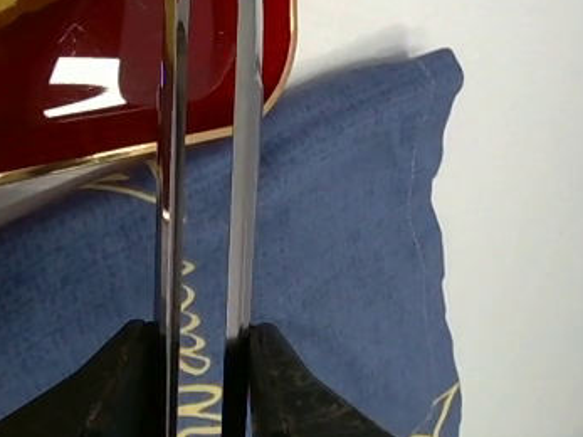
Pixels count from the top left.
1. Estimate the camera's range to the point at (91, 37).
I'd say 16.9 centimetres.
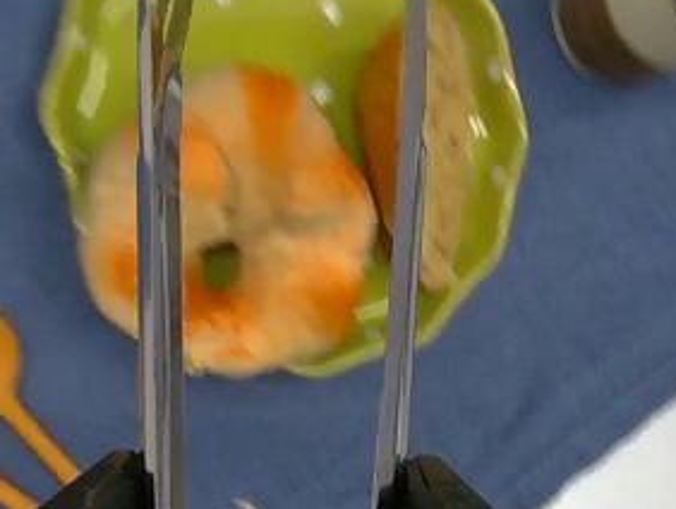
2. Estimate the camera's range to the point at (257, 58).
I'd say 38.2 centimetres.
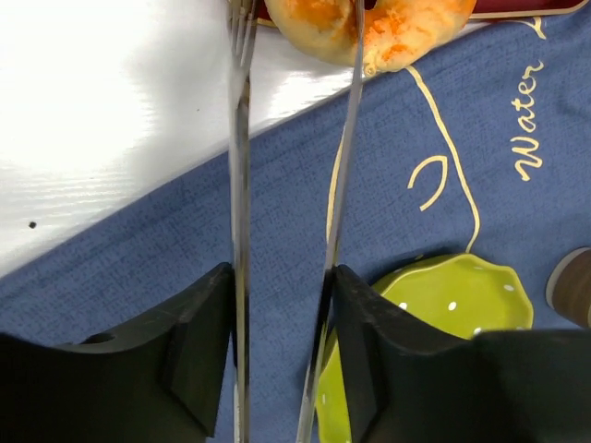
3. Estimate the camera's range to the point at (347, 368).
I'd say 11.0 centimetres.
